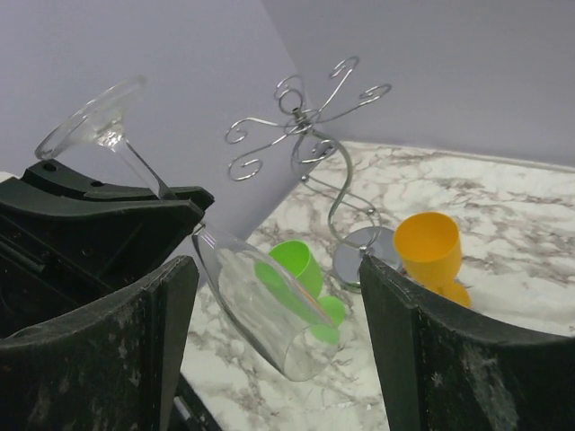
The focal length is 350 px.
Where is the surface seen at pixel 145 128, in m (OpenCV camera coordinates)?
(-0.298, -0.183, 0.719)

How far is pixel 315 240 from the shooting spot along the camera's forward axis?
0.784m

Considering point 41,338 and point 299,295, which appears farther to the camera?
point 299,295

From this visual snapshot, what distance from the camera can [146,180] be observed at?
198 mm

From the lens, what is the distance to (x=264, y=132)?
91.0 cm

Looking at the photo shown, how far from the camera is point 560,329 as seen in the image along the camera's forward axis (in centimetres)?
46.3

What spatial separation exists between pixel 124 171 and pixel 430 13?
640mm

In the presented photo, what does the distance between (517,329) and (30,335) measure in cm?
9.8

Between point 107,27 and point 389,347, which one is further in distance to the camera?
point 107,27

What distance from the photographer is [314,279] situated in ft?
1.763

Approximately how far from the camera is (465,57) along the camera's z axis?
60.6 centimetres

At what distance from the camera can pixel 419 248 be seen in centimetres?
49.8

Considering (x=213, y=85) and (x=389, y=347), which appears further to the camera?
(x=213, y=85)

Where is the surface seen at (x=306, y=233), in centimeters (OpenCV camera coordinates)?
(3.8, 3.6, 80.9)

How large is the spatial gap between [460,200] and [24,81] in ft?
2.635

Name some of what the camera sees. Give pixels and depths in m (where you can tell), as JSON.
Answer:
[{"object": "orange cup", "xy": [430, 245], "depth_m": 0.497}, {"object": "green cup", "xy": [292, 264]}, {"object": "rack", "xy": [301, 118], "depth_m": 0.472}]

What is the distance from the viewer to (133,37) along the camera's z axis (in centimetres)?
66.6

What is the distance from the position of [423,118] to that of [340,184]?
0.241m
